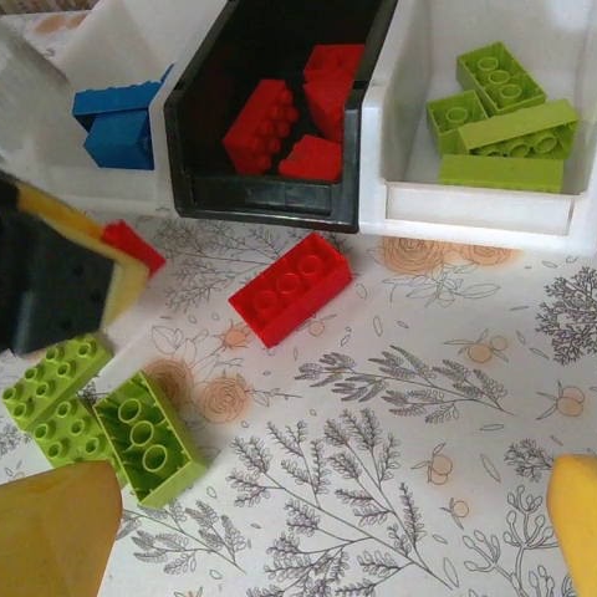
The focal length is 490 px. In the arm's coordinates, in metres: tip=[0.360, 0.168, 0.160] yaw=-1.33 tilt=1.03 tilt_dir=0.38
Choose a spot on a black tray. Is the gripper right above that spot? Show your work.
Black tray: pixel (269, 199)
Where the gripper would land: (406, 552)
Error right in the picture: about -0.057 m
Error up in the picture: about 0.182 m
Picture right, in the arm's axes = (cos(yaw), sin(yaw)) = (cos(-1.33), sin(-1.33)) = (0.238, -0.971)
Picture up, in the arm's axes = (-sin(yaw), cos(yaw)) = (0.971, 0.238)
Move = error right * picture right + error up * picture up = -0.057 * (0.238, -0.971) + 0.182 * (0.971, 0.238) = (0.163, 0.099) m
Goal = tip + move = (0.360, 0.168) + (0.163, 0.099) = (0.523, 0.267) m
Distance to move = sqrt(0.163^2 + 0.099^2) = 0.191 m
Lined up (within 0.02 m)? 0.191 >= 0.02, so no
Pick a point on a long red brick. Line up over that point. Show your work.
Long red brick: pixel (291, 289)
Where the gripper would land: (406, 552)
Error right in the picture: about -0.048 m
Error up in the picture: about 0.131 m
Picture right, in the arm's axes = (cos(yaw), sin(yaw)) = (cos(-1.33), sin(-1.33)) = (0.238, -0.971)
Picture up, in the arm's axes = (-sin(yaw), cos(yaw)) = (0.971, 0.238)
Move = error right * picture right + error up * picture up = -0.048 * (0.238, -0.971) + 0.131 * (0.971, 0.238) = (0.116, 0.078) m
Goal = tip + move = (0.360, 0.168) + (0.116, 0.078) = (0.476, 0.246) m
Distance to move = sqrt(0.116^2 + 0.078^2) = 0.140 m
Lined up before the move (within 0.02 m)? 0.140 >= 0.02, so no
